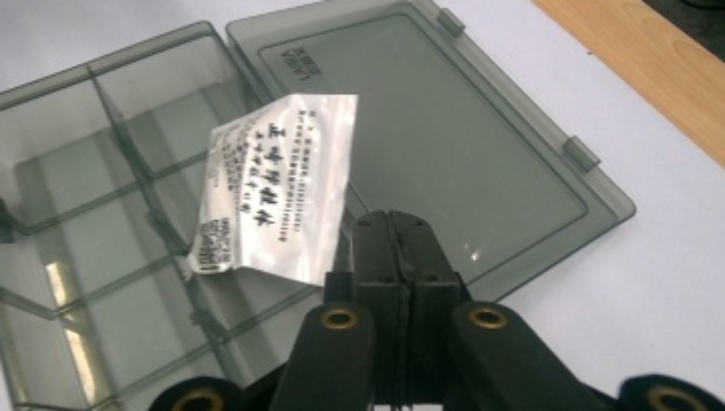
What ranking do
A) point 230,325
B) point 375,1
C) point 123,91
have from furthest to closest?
point 375,1
point 123,91
point 230,325

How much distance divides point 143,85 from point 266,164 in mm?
105

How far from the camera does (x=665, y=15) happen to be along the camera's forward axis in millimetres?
1325

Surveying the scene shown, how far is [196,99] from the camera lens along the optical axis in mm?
255

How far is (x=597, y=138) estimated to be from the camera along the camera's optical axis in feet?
0.842

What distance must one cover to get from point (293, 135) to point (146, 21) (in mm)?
179

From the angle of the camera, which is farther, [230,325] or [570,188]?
[570,188]

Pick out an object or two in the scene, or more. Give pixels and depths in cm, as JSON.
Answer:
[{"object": "packet", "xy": [274, 182], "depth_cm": 18.3}]

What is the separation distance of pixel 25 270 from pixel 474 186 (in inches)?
8.99

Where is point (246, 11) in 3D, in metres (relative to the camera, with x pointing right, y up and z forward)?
(-0.078, 0.131, 0.295)

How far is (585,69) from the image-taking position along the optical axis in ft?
0.924

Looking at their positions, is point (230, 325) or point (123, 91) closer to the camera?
point (230, 325)

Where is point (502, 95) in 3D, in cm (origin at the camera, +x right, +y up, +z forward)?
(8.4, 6.6, 26.8)

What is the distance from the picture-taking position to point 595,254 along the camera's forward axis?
222 mm

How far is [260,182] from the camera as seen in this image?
18.1cm

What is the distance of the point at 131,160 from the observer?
0.233 meters

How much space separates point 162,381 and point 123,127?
0.140 m

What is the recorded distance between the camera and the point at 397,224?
10.0 cm
